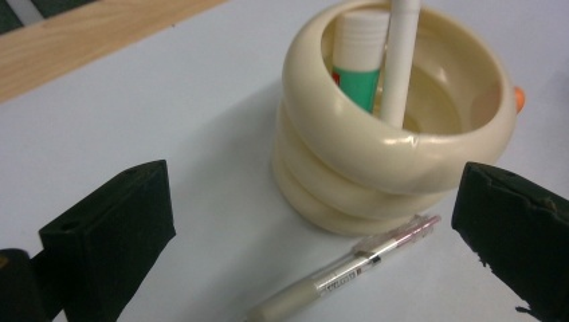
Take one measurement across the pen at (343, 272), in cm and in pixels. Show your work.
True size ≈ 1.3 cm
Edges: (337, 260), (349, 281)
Size in the image = sqrt((349 - 337)^2 + (281 - 260)^2) = 24 px
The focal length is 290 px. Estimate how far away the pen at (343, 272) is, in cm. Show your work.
Distance from the camera = focal length * true size / size in the image = 290 * 1.3 / 24 = 15.7 cm
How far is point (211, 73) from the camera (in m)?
0.232
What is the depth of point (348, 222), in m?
0.157
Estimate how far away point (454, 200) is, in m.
0.203
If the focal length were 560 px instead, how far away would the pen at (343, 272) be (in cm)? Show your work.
Distance from the camera = focal length * true size / size in the image = 560 * 1.3 / 24 = 30.3 cm
